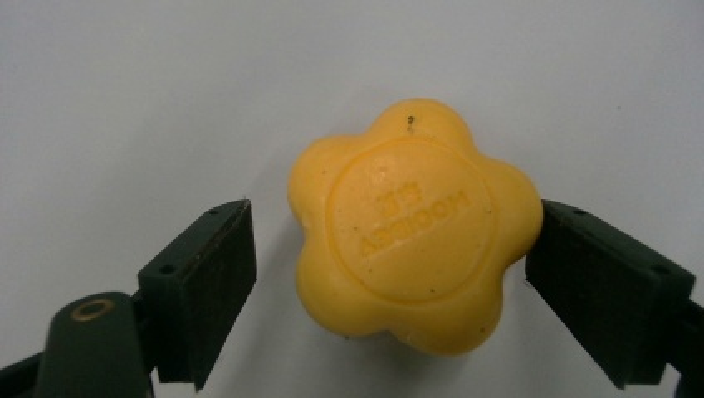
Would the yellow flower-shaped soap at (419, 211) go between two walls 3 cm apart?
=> no
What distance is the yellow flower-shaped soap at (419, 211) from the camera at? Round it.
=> 8 cm
